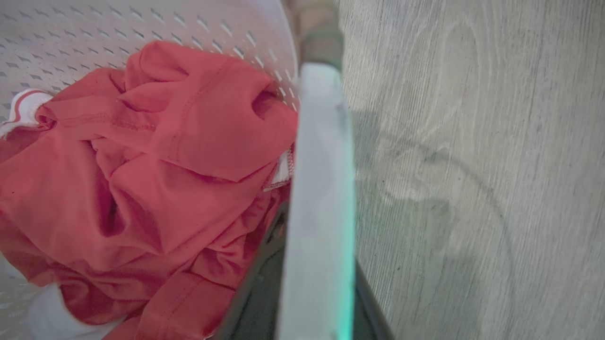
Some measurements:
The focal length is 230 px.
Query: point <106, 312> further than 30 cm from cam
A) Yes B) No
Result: B
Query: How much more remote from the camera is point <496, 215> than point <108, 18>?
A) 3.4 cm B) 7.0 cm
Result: B
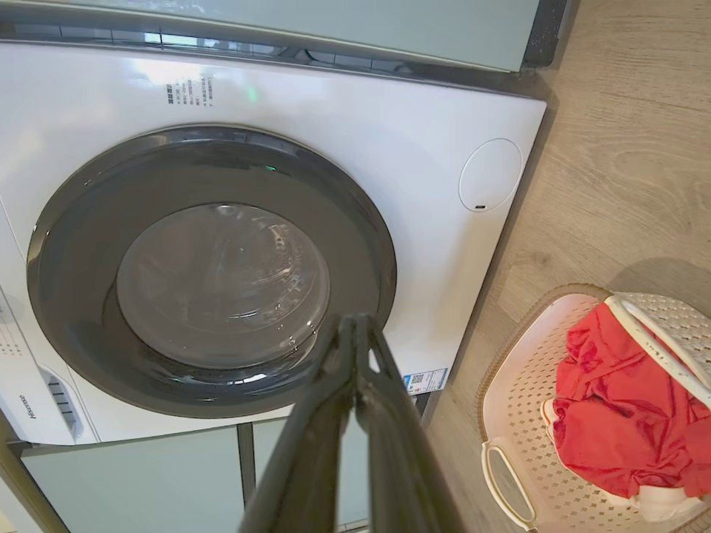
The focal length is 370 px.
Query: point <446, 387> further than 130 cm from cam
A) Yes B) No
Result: B
